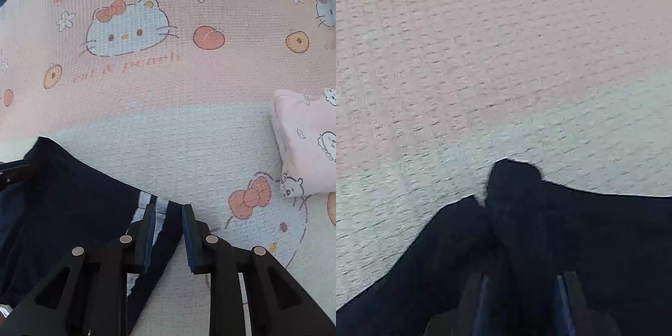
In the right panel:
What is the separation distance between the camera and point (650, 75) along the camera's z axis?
25.2cm

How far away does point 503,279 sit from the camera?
156 mm

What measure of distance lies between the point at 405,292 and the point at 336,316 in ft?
0.112

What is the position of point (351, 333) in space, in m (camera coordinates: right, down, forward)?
(-0.065, 0.068, 0.136)

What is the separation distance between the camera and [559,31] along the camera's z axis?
25.5 cm

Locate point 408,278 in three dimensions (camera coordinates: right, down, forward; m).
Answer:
(-0.041, 0.047, 0.151)

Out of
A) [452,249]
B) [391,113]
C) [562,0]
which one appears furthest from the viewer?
[562,0]

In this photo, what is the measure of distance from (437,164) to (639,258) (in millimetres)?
115

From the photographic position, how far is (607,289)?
0.537 ft

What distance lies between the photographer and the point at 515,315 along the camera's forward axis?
150 millimetres

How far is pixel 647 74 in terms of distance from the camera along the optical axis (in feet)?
0.832

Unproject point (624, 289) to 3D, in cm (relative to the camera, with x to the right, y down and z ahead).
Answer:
(5.7, 5.8, 16.5)

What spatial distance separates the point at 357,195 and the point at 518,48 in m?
0.139

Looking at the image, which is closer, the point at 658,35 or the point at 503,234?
the point at 503,234

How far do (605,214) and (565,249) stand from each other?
30mm

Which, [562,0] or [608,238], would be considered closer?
[608,238]

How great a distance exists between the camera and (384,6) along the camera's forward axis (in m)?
0.230

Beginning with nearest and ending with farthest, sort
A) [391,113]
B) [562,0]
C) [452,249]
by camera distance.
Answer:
[452,249], [391,113], [562,0]

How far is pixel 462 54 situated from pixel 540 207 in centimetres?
11.6

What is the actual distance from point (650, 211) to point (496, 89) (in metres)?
0.114

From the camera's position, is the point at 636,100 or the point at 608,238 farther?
the point at 636,100

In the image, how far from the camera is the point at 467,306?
9.8cm

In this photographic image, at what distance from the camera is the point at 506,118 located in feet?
0.704
